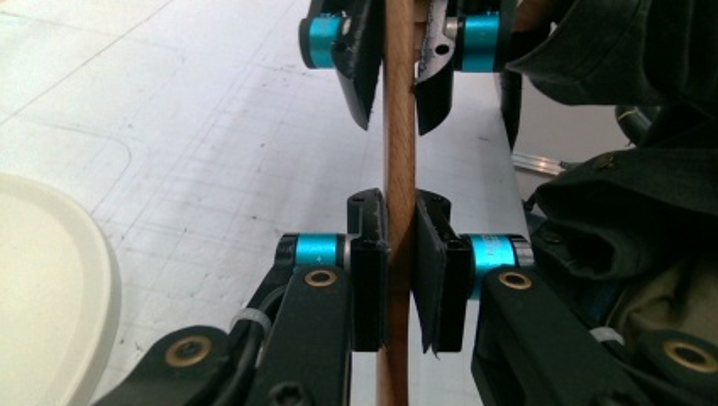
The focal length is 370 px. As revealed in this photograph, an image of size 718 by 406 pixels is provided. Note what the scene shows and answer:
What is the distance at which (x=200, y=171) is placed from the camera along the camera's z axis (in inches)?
9.86

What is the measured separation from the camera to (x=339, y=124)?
306 millimetres

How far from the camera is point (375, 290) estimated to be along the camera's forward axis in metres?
0.081

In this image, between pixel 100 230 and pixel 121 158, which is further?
pixel 121 158

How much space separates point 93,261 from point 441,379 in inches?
7.32

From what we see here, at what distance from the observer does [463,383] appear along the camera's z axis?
0.183m

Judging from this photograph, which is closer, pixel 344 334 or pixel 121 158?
pixel 344 334

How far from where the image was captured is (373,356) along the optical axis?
18.6 centimetres

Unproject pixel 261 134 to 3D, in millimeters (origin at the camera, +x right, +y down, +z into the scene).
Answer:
(-76, -53, 285)

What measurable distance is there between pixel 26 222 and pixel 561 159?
153.6cm

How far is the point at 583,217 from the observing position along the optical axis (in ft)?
1.026

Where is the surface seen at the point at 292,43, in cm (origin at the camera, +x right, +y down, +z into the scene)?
(-7.1, -16.9, 38.8)

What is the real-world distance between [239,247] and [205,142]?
0.322ft

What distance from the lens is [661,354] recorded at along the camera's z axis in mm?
53

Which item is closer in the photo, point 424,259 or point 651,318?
point 424,259

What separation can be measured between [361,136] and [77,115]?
0.213m

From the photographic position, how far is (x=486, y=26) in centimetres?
11.5

